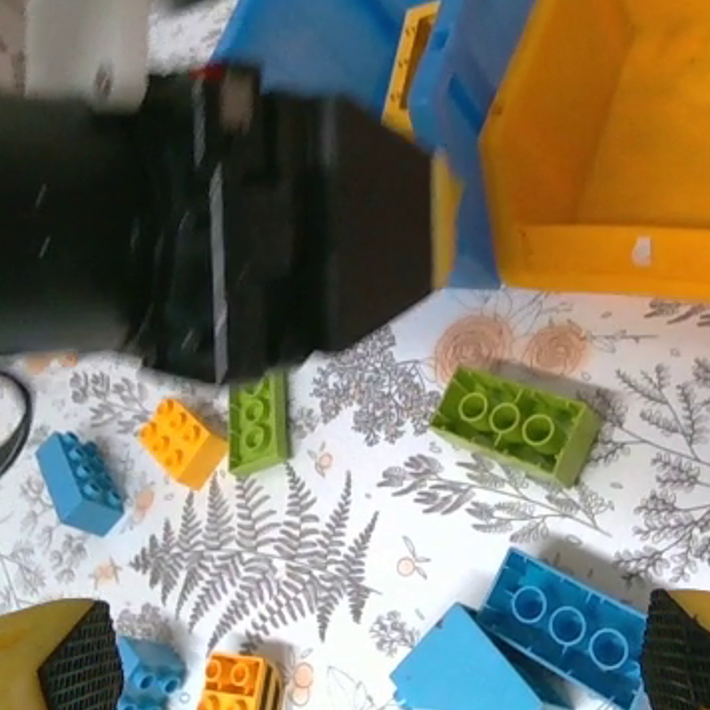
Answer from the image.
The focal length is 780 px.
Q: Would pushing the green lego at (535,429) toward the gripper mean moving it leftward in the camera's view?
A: yes
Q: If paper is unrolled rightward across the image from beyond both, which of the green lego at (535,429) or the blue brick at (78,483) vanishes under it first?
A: the blue brick
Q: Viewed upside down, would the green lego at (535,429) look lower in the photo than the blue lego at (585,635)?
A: yes
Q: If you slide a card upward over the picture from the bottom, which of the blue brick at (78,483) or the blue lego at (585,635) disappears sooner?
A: the blue lego
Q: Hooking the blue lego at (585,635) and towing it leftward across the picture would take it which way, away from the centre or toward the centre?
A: toward the centre
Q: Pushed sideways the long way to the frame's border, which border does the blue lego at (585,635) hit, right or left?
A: left
